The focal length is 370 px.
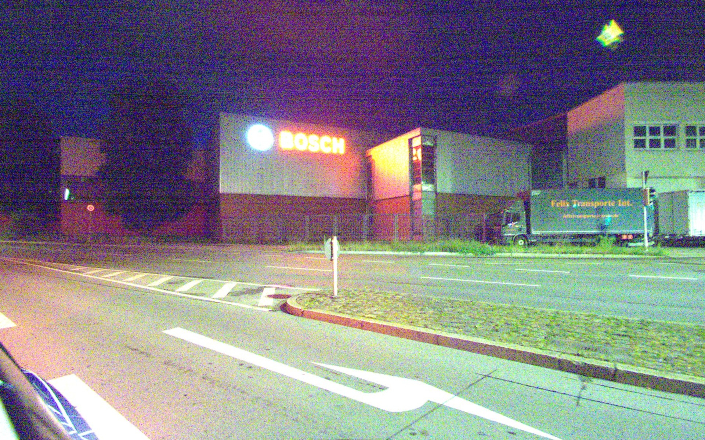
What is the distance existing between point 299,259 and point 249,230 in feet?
62.8

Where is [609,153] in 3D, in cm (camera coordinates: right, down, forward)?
(1992, -479, 2779)

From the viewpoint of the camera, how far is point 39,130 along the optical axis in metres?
47.7

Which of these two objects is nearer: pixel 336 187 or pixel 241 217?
pixel 241 217

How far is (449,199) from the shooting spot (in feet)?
105

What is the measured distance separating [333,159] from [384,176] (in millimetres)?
5989

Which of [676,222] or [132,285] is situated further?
[676,222]

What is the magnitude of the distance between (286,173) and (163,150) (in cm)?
1288

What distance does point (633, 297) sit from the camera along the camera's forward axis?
7.19 meters

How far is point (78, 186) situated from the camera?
41957mm

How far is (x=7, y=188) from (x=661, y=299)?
5913 cm

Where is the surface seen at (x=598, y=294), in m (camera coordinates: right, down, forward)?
(5.16, 1.52, 7.52)

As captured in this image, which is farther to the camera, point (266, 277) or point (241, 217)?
point (241, 217)

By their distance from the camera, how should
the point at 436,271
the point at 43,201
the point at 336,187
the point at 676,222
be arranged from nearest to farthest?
the point at 436,271
the point at 676,222
the point at 336,187
the point at 43,201

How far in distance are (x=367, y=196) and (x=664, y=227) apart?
24.5 m

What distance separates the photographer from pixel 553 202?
23.6m

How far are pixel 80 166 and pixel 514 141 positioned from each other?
47300 mm

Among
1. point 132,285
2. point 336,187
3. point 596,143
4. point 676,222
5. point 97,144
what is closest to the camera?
point 132,285

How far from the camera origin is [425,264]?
13698 millimetres

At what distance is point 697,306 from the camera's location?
6.45m

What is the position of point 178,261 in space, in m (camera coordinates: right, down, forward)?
(-7.21, 1.79, 15.64)

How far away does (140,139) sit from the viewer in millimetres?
36427

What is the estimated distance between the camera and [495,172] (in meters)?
34.6
